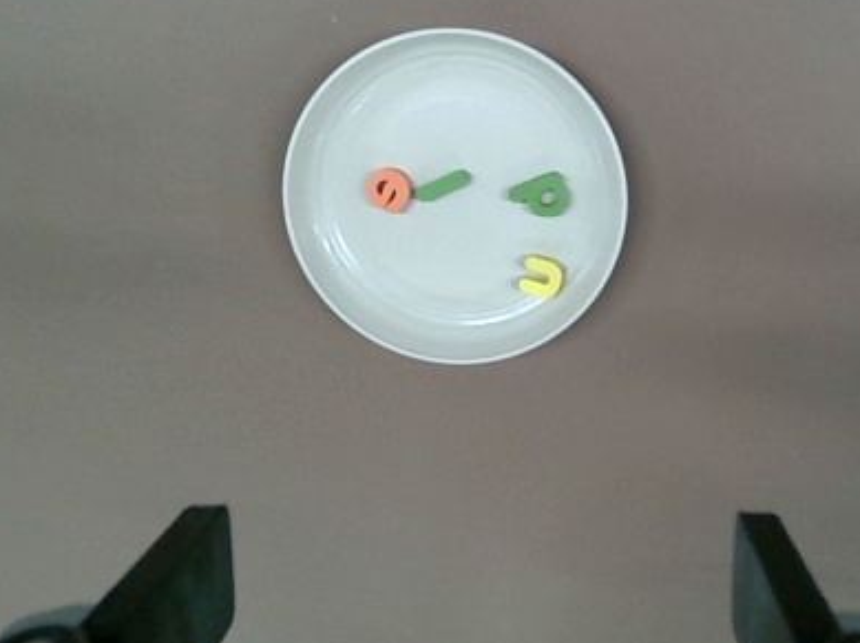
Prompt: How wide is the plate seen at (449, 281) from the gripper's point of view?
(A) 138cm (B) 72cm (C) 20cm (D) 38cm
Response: (C) 20cm

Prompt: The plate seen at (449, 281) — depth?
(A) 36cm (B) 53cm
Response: (B) 53cm

